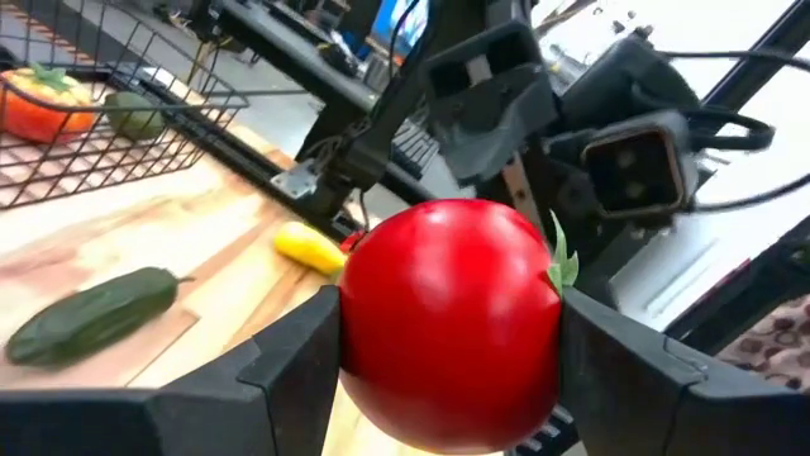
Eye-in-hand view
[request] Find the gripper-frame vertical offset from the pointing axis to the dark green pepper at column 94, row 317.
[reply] Down 0.098 m.
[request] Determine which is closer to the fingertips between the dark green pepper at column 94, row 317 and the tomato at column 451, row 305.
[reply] The tomato.
